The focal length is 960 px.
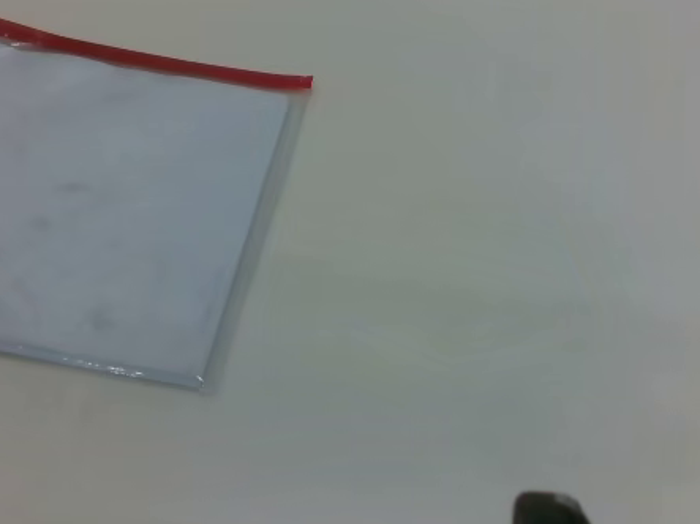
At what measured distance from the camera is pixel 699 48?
2.157 feet

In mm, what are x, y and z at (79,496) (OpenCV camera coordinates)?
(-138, 120, 490)

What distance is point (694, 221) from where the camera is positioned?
0.582 meters

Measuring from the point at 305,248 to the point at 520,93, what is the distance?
182 mm

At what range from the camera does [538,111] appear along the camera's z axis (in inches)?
24.62

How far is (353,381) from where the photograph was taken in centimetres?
52.5

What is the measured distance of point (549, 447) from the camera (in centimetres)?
50.6

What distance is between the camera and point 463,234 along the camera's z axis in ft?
1.885

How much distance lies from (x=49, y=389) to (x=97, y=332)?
39 millimetres

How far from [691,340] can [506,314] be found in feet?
0.336

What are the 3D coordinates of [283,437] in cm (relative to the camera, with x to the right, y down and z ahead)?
(-3.5, 9.4, 50.7)

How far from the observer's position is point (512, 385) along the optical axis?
524 mm

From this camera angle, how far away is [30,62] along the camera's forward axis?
626mm

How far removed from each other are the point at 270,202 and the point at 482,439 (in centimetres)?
19.1

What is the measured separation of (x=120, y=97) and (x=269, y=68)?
0.097 meters

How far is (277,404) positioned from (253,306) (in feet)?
0.207

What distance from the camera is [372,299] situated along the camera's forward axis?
21.73 inches

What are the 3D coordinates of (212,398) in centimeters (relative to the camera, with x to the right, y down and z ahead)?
(-7.5, 7.4, 51.9)
